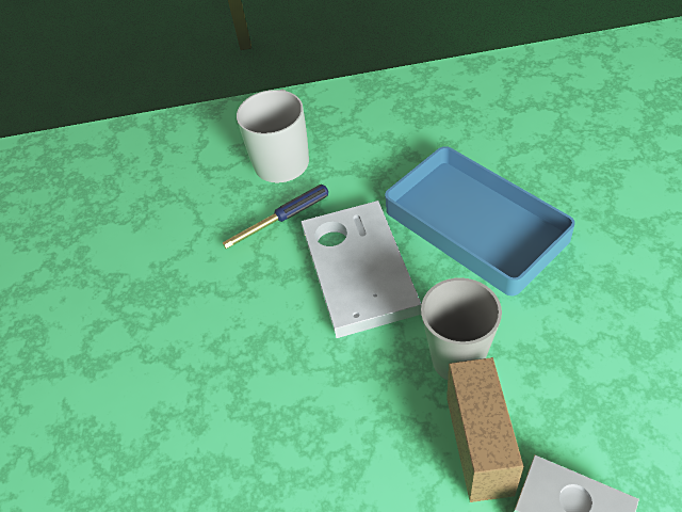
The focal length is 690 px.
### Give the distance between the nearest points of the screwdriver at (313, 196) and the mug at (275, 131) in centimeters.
4.0 centimeters

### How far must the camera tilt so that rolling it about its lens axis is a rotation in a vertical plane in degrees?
52 degrees

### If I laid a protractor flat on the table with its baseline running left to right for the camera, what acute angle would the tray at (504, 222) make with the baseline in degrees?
46 degrees

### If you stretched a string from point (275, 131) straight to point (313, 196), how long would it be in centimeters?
13.1 centimeters

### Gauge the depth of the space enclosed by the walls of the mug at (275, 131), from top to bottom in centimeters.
8.5 centimeters

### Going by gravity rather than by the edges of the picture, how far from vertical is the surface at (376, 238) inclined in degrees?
90 degrees

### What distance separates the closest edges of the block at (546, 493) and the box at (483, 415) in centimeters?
0.4 centimeters

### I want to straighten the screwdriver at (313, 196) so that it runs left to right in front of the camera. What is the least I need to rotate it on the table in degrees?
34 degrees

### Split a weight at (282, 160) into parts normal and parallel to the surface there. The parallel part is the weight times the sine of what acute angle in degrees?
87 degrees

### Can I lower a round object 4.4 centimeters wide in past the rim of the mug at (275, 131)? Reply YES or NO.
YES

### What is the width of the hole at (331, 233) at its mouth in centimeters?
3.8 centimeters

